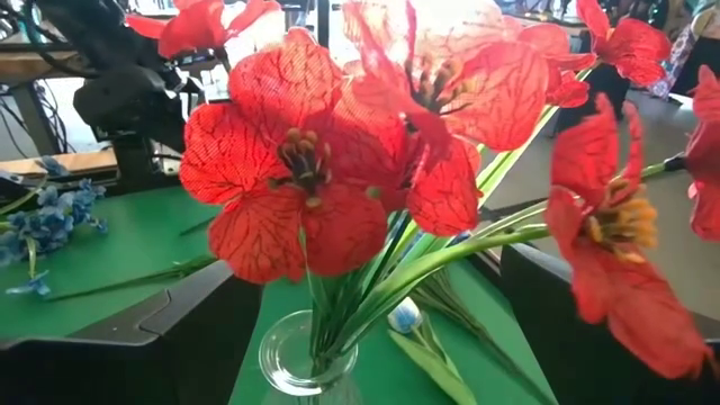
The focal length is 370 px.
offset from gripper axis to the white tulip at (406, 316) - right: 0.03 meters and down: 0.17 meters
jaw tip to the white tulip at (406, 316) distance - 0.25 meters
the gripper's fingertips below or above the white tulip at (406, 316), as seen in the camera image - above
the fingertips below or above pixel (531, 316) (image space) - above
